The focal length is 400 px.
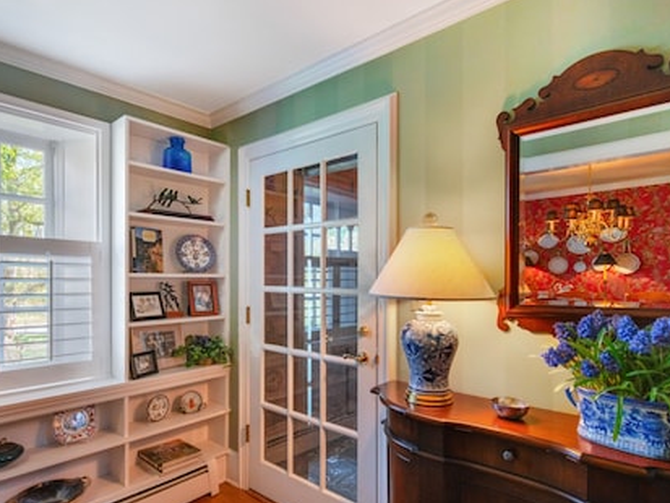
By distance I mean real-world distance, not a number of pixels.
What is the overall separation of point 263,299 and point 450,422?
136 cm

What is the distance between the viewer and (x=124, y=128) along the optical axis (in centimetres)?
215

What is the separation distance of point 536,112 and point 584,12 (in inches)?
13.4

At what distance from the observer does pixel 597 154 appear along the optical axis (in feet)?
4.74

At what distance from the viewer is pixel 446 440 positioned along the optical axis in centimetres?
131

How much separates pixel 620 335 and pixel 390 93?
1348 millimetres

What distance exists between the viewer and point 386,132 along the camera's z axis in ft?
6.25

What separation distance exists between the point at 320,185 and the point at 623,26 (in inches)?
50.1

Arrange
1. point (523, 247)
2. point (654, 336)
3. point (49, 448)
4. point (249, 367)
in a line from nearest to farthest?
point (654, 336)
point (523, 247)
point (49, 448)
point (249, 367)

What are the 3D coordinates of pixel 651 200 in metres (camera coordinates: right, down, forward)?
(0.95, -0.15, 1.34)

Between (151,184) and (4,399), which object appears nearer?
(4,399)

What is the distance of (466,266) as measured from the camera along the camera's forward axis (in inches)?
57.9

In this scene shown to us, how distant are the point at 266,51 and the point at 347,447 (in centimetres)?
197

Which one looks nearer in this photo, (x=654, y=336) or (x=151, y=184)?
(x=654, y=336)

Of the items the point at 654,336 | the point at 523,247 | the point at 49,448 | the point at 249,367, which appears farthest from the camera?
the point at 249,367

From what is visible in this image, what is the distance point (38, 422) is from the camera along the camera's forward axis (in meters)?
1.83

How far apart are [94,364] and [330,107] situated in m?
1.87

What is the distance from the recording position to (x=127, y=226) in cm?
211

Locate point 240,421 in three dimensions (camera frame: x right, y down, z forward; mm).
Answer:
(-592, 1059, 2389)

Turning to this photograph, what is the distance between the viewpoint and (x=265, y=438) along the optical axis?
90.3 inches

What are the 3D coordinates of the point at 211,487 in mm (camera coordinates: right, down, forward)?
(-747, 1425, 2262)

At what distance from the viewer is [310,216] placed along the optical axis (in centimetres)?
218
